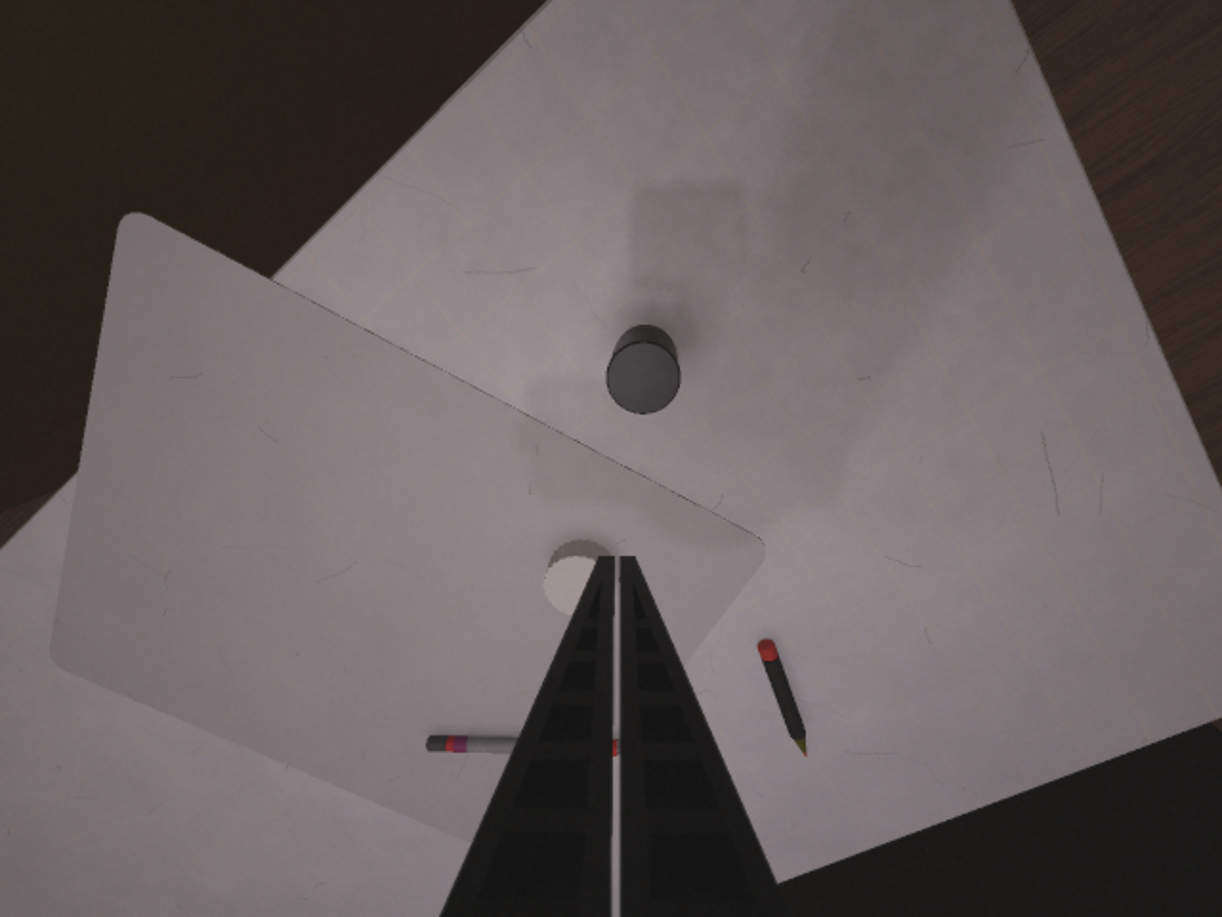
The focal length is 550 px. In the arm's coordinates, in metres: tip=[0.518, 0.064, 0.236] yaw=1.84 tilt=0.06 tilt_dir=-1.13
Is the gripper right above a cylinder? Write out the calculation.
Cylinder: pixel (644, 371)
Spot straight below the gripper: (637, 386)
Error right in the picture ≈ 0.004 m
Error up in the picture ≈ 0.019 m
Picture right, in the arm's axes = (cos(yaw), sin(yaw)) = (cos(1.84), sin(1.84)) = (-0.266, 0.964)
Picture up, in the arm's axes = (-sin(yaw), cos(yaw)) = (-0.964, -0.266)
Move = error right × picture right + error up × picture up = 0.004 × (-0.266, 0.964) + 0.019 × (-0.964, -0.266) = (-0.019, -0.001) m
Target = tip + move = (0.518, 0.064) + (-0.019, -0.001) = (0.499, 0.063) m
Distance to move = √((-0.019)² + (-0.001)²) = 0.019 m
Lined up (within 0.02 m)? 0.019 < 0.02, so yes
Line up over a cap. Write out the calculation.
Cap: pixel (571, 574)
Spot straight below the gripper: (637, 386)
Error right in the picture ≈ -0.033 m
Error up in the picture ≈ -0.096 m
Picture right, in the arm's axes = (cos(yaw), sin(yaw)) = (cos(1.84), sin(1.84)) = (-0.266, 0.964)
Picture up, in the arm's axes = (-sin(yaw), cos(yaw)) = (-0.964, -0.266)
Move = error right × picture right + error up × picture up = -0.033 × (-0.266, 0.964) + (-0.096) × (-0.964, -0.266) = (0.101, -0.006) m
Target = tip + move = (0.518, 0.064) + (0.101, -0.006) = (0.619, 0.058) m
Distance to move = √(0.101² + (-0.006)²) = 0.101 m
Lined up before the move (within 0.02 m)? 0.101 ≥ 0.02, so no
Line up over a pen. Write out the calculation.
Pen: pixel (783, 692)
Spot straight below the gripper: (637, 386)
Error right in the picture ≈ 0.087 m
Error up in the picture ≈ -0.176 m
Picture right, in the arm's axes = (cos(yaw), sin(yaw)) = (cos(1.84), sin(1.84)) = (-0.266, 0.964)
Picture up, in the arm's axes = (-sin(yaw), cos(yaw)) = (-0.964, -0.266)
Move = error right × picture right + error up × picture up = 0.087 × (-0.266, 0.964) + (-0.176) × (-0.964, -0.266) = (0.147, 0.131) m
Target = tip + move = (0.518, 0.064) + (0.147, 0.131) = (0.665, 0.195) m
Distance to move = √(0.147² + 0.131²) = 0.197 m
Lined up before the move (within 0.02 m)? 0.197 ≥ 0.02, so no
